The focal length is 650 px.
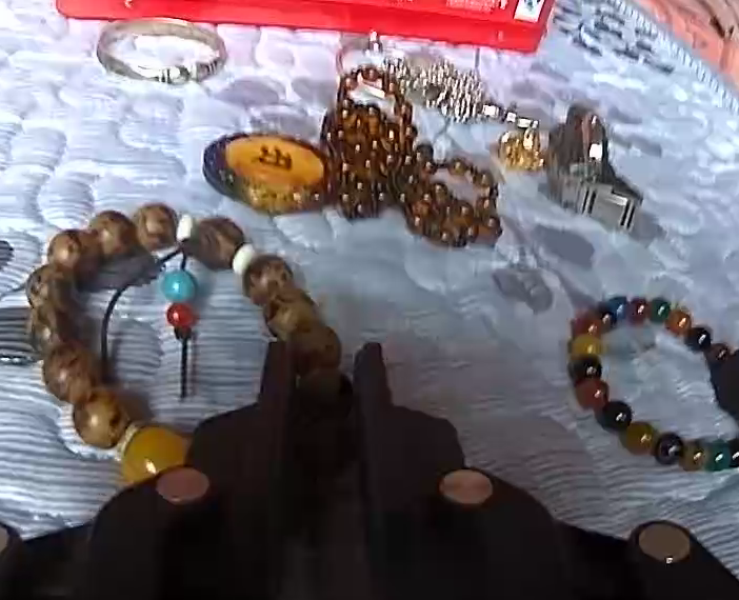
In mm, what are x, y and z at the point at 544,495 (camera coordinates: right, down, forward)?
(37, 42, 129)

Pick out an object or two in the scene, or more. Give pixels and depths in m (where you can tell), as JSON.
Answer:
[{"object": "silver chain", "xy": [446, 93]}, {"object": "metal watch", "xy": [594, 172], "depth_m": 0.206}, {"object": "brown wooden bead bracelet", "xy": [88, 298]}, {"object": "yellow pendant", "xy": [267, 172], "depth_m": 0.173}, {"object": "silver bangle", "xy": [162, 51]}, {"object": "amber bead necklace", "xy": [404, 172]}]

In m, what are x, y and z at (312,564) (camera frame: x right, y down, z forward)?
(-0.009, 0.046, 0.106)

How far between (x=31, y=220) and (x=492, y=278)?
12.3cm

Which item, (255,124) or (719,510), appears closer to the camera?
(719,510)

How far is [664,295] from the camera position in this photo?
192mm

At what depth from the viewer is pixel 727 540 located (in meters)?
0.127

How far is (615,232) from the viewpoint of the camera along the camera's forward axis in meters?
0.212

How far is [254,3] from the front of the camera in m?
0.251

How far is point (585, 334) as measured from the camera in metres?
0.164

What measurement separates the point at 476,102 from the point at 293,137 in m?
0.098

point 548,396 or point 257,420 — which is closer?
point 257,420

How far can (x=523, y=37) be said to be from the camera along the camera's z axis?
0.307 m

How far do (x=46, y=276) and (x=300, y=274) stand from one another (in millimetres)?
61

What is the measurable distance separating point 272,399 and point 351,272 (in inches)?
2.74

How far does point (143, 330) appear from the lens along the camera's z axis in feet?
0.438

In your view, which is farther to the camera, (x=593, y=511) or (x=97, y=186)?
(x=97, y=186)

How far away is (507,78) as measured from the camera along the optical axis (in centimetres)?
28.6
